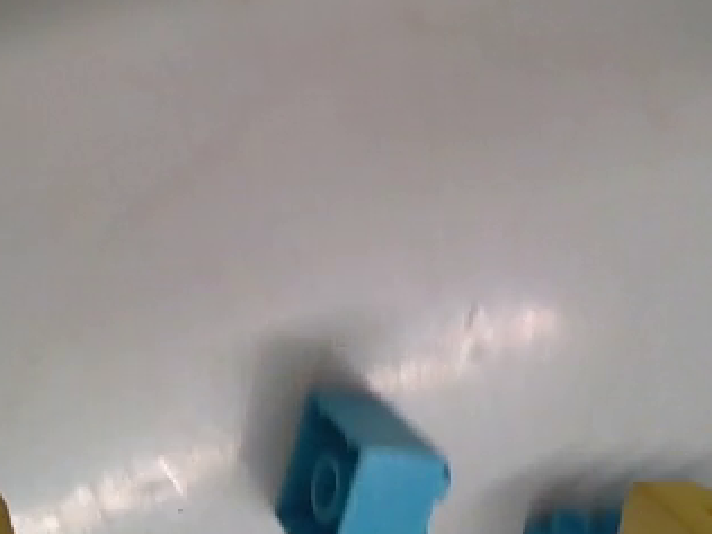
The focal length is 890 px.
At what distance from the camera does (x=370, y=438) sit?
180 mm

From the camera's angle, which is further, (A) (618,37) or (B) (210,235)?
(A) (618,37)

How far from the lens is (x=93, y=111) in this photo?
0.168 m

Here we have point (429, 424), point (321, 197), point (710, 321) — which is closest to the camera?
point (321, 197)

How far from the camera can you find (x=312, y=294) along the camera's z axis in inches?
7.69

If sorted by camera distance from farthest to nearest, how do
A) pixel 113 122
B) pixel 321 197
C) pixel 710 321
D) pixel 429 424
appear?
pixel 710 321 > pixel 429 424 > pixel 321 197 > pixel 113 122

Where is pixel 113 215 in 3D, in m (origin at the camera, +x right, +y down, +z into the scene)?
(-0.049, -0.010, 0.175)

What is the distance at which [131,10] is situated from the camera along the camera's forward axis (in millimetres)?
166

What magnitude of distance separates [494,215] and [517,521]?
8.1 centimetres

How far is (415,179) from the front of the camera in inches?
7.79

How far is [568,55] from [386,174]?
5.2 centimetres

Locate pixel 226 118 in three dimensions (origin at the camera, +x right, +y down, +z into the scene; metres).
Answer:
(-0.027, -0.030, 0.178)

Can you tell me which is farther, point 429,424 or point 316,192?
point 429,424

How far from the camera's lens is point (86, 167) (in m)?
0.170

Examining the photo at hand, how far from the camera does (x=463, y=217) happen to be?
20.5cm

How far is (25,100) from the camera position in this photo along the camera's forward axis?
6.42 inches

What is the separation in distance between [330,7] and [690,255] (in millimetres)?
117

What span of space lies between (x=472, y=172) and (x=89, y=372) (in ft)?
0.310

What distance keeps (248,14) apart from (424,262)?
0.224ft

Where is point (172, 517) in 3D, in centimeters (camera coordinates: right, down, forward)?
(-4.0, 5.4, 19.6)

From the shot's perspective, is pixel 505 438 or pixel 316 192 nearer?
pixel 316 192

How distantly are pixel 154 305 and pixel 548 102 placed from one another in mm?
101

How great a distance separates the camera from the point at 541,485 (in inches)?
9.14
